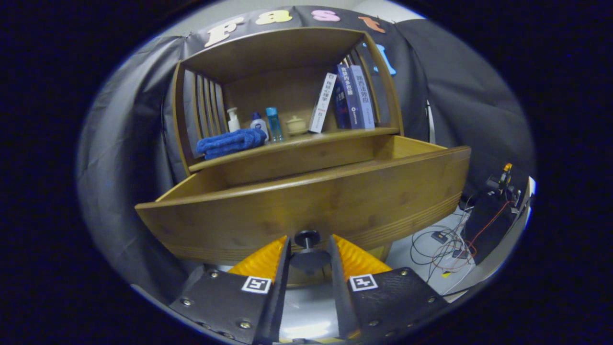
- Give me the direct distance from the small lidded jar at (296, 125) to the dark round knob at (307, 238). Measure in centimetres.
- About 47.4cm.
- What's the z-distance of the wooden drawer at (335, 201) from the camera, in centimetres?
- About 14.2cm.
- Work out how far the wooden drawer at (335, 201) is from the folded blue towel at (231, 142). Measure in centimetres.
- About 31.9cm.
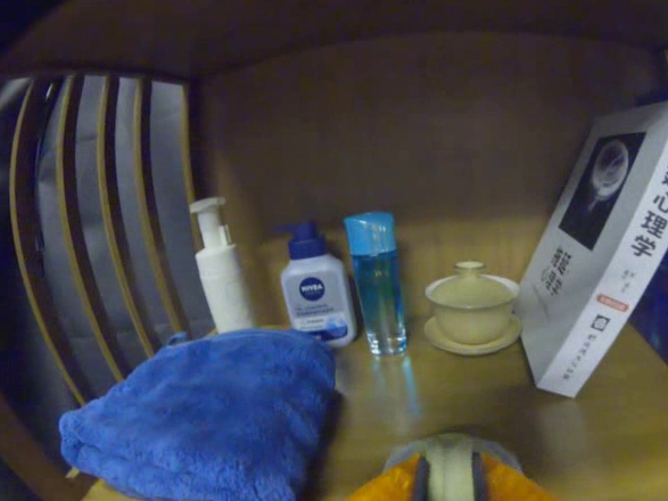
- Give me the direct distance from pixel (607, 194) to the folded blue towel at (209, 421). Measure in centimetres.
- About 30.4cm.
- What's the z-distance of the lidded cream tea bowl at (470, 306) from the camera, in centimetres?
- About 26.2cm.
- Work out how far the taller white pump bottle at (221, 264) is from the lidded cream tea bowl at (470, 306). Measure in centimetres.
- About 23.3cm.
